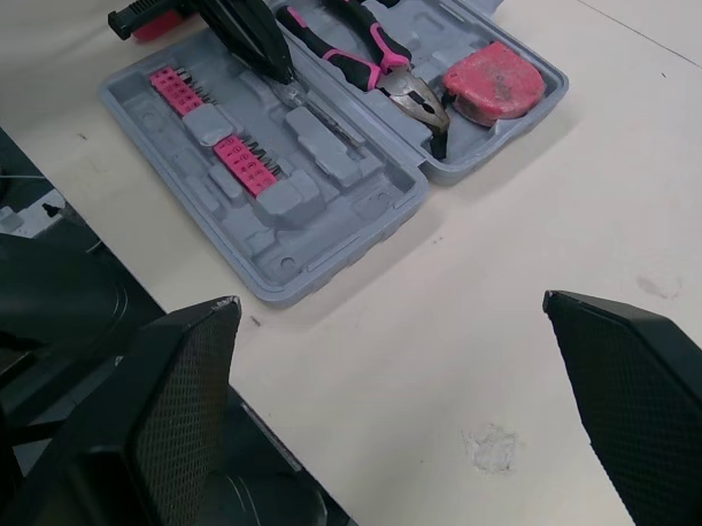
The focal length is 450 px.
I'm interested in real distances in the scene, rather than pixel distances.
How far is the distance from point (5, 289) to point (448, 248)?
0.330 metres

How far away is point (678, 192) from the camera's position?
29.5 centimetres

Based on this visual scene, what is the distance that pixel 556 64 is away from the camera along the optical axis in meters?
0.352

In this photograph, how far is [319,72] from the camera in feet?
1.022

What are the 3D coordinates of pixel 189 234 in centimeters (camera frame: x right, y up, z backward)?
(-9.8, 1.7, -27.5)

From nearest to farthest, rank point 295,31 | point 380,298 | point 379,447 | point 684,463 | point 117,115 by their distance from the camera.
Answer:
1. point 684,463
2. point 379,447
3. point 380,298
4. point 117,115
5. point 295,31

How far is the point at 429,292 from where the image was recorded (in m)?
0.260

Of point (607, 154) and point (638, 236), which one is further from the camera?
point (607, 154)

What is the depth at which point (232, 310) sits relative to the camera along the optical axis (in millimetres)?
100

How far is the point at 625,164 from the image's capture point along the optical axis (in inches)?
12.02

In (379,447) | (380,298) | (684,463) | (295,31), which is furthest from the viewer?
(295,31)

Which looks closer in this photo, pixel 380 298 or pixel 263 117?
pixel 380 298

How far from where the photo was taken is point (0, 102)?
0.325m

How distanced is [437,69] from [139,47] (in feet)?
0.753

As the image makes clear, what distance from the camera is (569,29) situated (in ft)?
1.221

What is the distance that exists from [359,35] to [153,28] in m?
0.159

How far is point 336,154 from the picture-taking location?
0.933ft

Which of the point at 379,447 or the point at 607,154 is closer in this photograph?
the point at 379,447

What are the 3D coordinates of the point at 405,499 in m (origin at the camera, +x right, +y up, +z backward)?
(0.026, -0.112, -0.213)

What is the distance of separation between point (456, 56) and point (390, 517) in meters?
0.294

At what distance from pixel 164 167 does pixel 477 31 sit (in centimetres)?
24.4

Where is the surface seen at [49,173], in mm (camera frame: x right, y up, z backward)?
(-197, 58, -295)

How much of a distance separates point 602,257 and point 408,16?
0.754 feet
